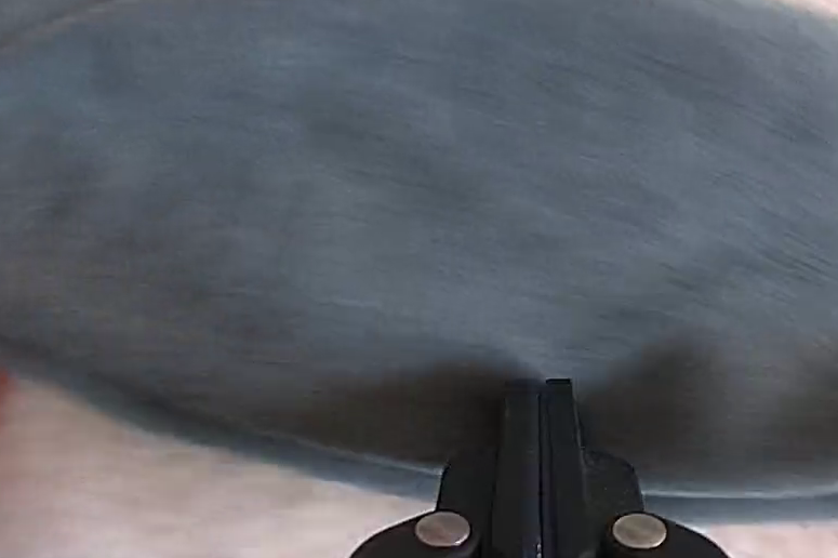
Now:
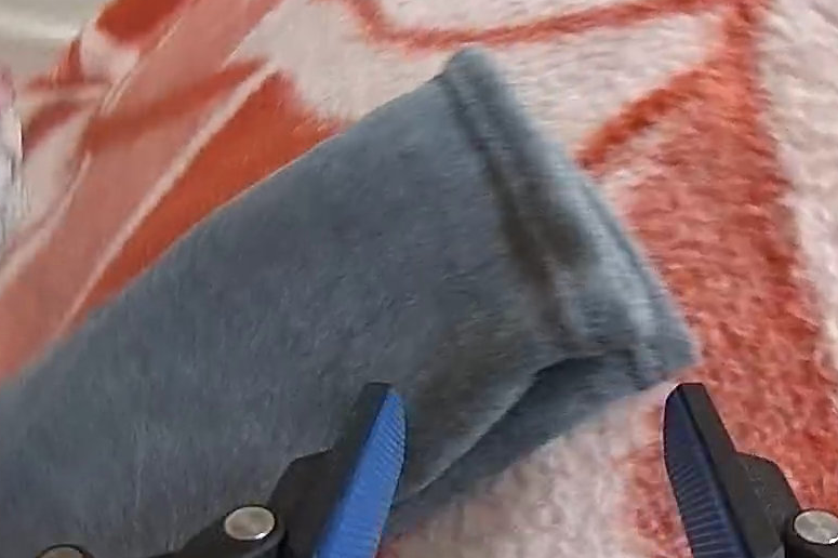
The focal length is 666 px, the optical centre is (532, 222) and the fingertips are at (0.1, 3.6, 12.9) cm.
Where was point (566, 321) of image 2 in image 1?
out of view
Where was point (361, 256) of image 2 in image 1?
[790, 178]
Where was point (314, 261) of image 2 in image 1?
[728, 133]
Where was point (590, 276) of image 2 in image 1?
out of view
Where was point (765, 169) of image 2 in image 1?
out of view
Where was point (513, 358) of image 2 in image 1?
out of view
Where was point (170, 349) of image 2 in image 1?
[427, 76]
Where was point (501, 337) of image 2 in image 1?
out of view
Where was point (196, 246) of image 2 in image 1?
out of view
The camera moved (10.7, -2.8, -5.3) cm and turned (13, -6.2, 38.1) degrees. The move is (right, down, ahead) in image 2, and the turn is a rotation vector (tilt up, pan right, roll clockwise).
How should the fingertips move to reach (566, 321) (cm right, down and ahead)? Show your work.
Same point in image 1: out of view, so can't triangulate
Depth by eye ≈ 14.0 cm
Right of the camera = (x - centre x) × depth / focal length = (566 - 532) × 14.0 / 666 = 0.7 cm
Down from the camera = (y - centre y) × depth / focal length = (321 - 222) × 14.0 / 666 = 2.1 cm
From the fingertips = (right, down, depth) - fingertips = (0.7, 2.1, 14.0) - (0.1, 3.6, 12.9) = (0.6, -1.5, 1.1) cm
Between the fingers? maybe
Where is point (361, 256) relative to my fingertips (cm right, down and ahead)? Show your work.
Same point in image 1: (790, 178)
Lens distortion: small
With the camera's turn undone = (790, 178) rotated by (-13, 6.2, -38.1) degrees = (829, 142)
Disparity in x = 829 - 361 = 468 px
Pixels from centre = 829 - 532 = 297 px
Depth = (focal length × move right - pixels from centre × move ahead) / disparity = (666 × 10.7 - 297 × (-5.3)) / 468 = (7126.2 - (-1574.1)) / 468 = 8700.3 / 468 = 18.6 cm
Right of the camera = (x - centre x) × depth / focal length = (361 - 532) × 18.6 / 666 = -4.8 cm
Down from the camera = (y - centre y) × depth / focal length = (256 - 222) × 18.6 / 666 = 0.9 cm
From the fingertips = (right, down, depth) - fingertips = (-4.8, 0.9, 18.6) - (0.1, 3.6, 12.9) = (-4.9, -2.7, 5.7) cm
Between the fingers? no
